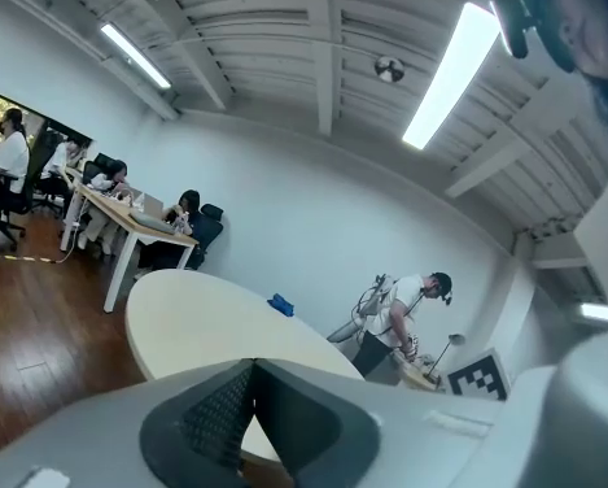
(1) Give the pixel coordinates of any table. Format: JSON
Solution: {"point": [191, 321]}
(2) camera to point (429, 177) distance pls
I need it in centimetres. Format: JSON
Solution: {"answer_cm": 197}
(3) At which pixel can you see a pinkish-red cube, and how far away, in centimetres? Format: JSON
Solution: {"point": null, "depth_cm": null}
